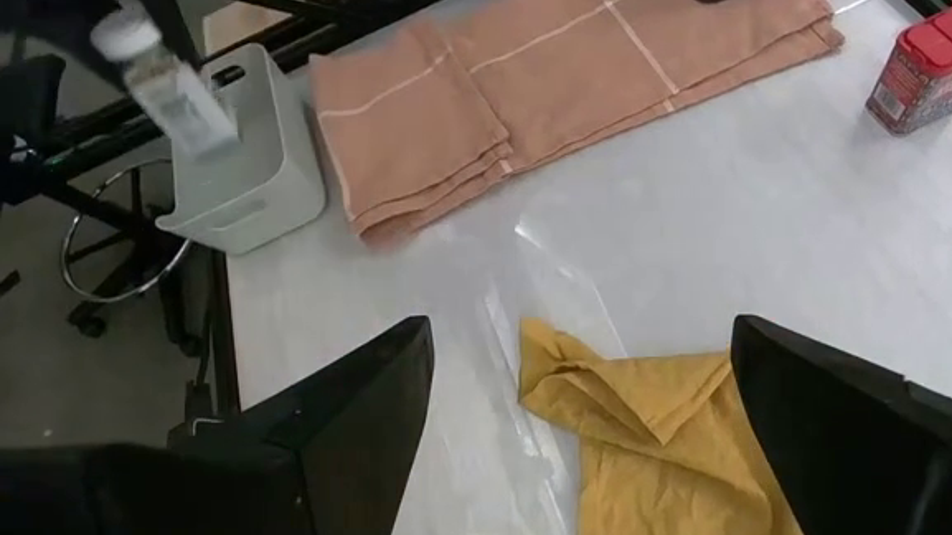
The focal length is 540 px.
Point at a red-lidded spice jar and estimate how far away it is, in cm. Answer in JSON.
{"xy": [947, 48], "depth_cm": 38.4}
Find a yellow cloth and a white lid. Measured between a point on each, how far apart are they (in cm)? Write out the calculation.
Yellow cloth: pixel (680, 484), depth: about 37.6 cm
White lid: pixel (126, 35), depth: about 36.0 cm
Gap across the image: about 49.1 cm
Depth gap = 37.6 - 36.0 = 1.6 cm
Total distance = sqrt(gap across the image^2 + depth gap^2) = sqrt(49.1^2 + 1.6^2) = 49.1 cm
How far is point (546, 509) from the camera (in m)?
0.394
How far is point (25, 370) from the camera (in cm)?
162.0
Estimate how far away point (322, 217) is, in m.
0.555
